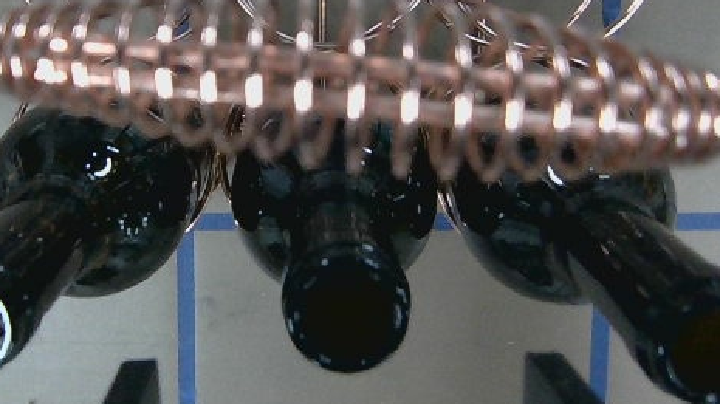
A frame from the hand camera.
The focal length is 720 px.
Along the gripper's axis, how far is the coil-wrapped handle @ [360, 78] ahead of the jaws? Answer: About 2 cm.
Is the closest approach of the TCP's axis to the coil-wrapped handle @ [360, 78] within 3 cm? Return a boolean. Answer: false
